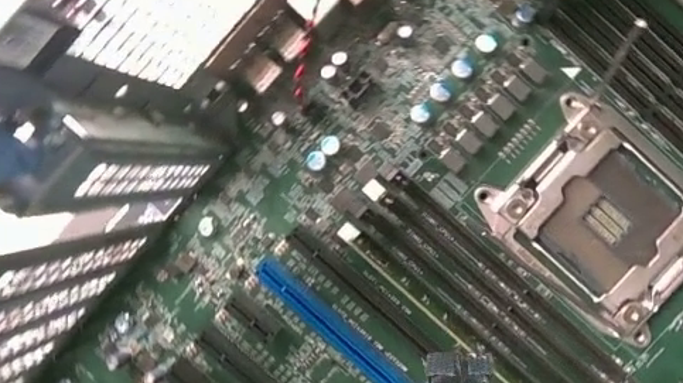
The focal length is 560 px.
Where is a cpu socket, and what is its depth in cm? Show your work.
Pixel: (603, 218)
Endpoints: (537, 157), (678, 287)
Size in pixels = √((678 − 537)² + (287 − 157)²) = 192 px
Physical size ≈ 8.5 cm
Depth = focal length × physical size / size in pixels = 560 × 8.5 / 192 = 24.8 cm
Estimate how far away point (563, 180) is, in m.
0.241
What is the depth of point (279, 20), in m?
0.230
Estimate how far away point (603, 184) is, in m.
0.244
